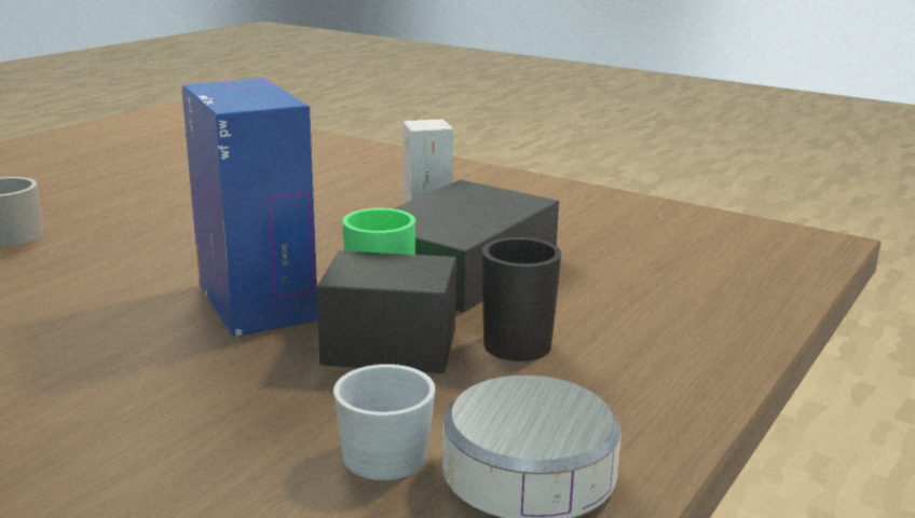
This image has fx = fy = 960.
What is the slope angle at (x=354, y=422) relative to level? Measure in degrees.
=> 85
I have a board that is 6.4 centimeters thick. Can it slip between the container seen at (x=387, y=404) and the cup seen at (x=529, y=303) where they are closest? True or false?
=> True.
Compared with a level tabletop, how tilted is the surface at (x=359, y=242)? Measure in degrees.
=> 89
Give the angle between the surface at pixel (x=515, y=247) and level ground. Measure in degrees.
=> 88
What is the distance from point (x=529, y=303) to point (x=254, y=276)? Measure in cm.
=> 17.3
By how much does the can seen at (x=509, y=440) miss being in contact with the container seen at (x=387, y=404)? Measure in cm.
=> 0.7
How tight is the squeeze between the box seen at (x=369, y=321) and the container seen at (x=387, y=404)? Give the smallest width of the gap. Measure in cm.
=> 6.4
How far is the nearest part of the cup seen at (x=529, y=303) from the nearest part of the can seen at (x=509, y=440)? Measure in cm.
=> 7.5
